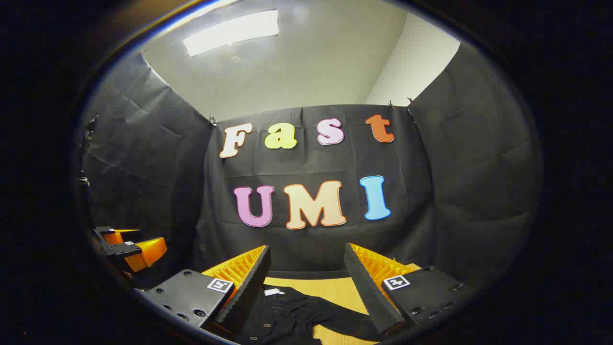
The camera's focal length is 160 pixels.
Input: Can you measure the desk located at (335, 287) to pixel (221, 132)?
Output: Approximately 141.1 cm
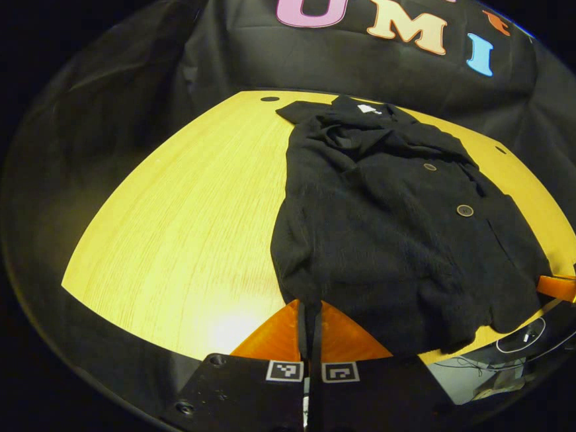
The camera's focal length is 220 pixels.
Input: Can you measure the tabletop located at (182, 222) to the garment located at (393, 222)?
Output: Approximately 20.0 cm
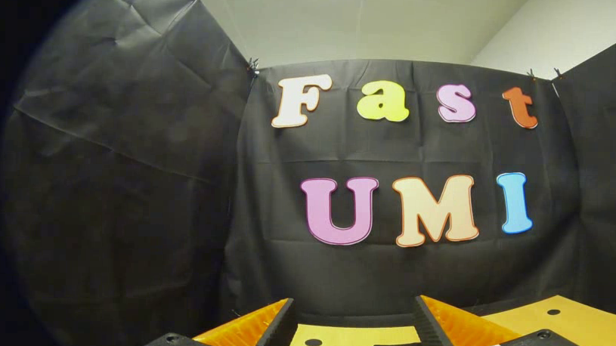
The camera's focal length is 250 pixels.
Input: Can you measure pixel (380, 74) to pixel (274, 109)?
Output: Approximately 53.6 cm
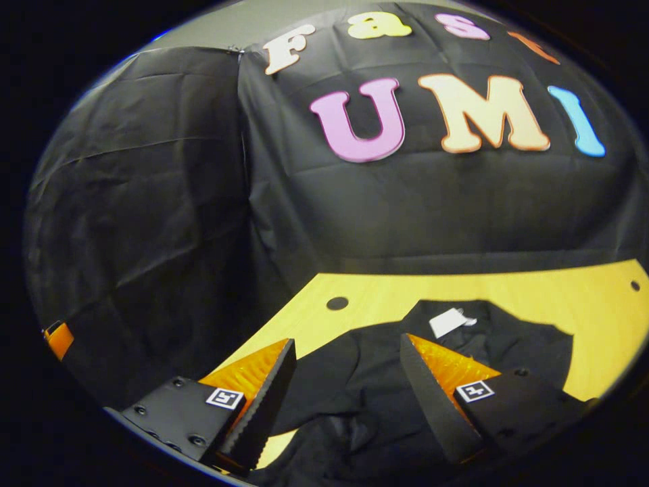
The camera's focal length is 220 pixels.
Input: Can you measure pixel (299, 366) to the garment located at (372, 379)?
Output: Approximately 12.3 cm
